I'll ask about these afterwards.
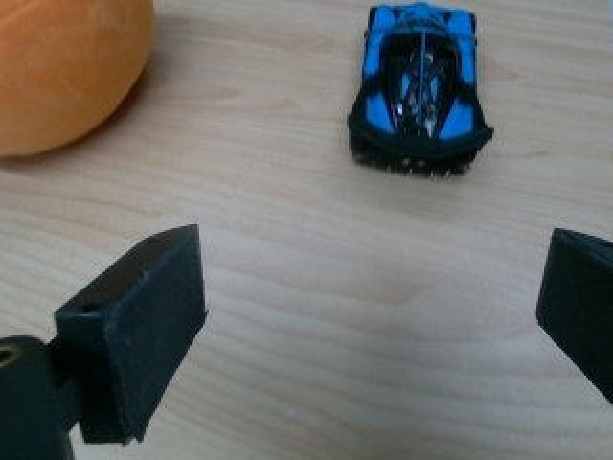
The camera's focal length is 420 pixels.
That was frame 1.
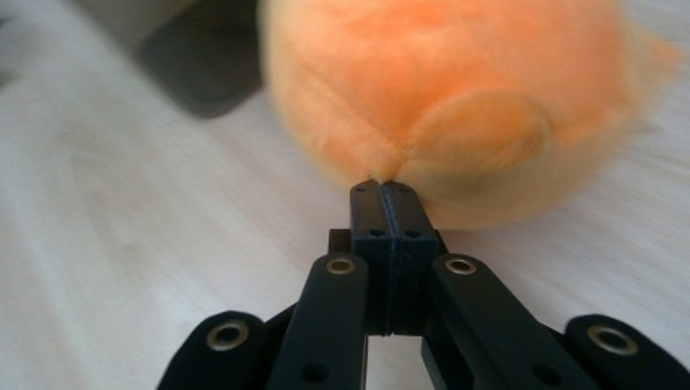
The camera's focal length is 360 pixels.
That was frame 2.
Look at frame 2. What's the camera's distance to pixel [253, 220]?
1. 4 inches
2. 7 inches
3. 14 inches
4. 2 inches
2.
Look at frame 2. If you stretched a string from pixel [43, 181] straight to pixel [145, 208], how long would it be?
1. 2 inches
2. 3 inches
2.
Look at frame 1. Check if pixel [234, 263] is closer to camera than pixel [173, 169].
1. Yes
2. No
1.
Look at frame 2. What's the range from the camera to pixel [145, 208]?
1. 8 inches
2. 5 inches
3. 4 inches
1.
